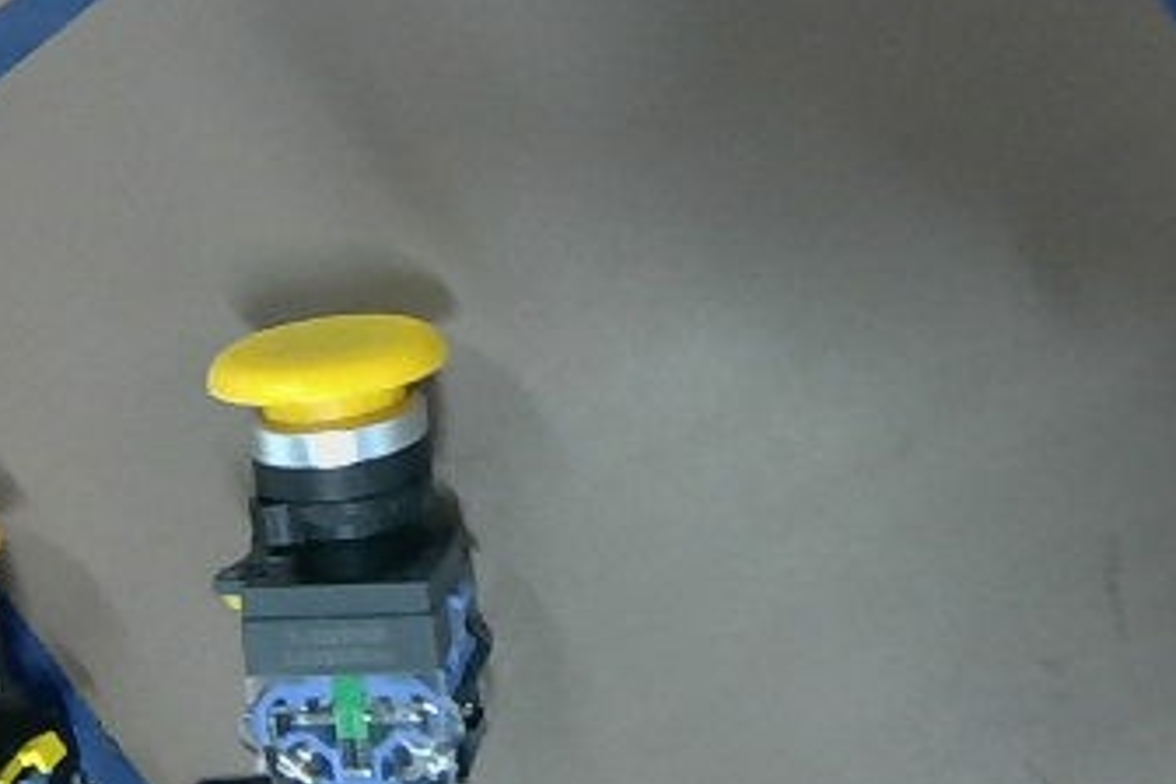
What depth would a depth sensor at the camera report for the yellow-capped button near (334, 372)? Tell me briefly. Around 25.5 centimetres.
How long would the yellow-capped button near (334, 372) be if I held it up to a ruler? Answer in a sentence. My estimate is 3.8 centimetres.
